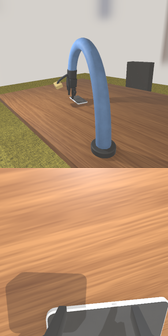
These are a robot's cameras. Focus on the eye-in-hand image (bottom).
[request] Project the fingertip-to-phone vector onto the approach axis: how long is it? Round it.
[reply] 4 cm more.
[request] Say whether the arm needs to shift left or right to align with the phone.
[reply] From what I can see, right.
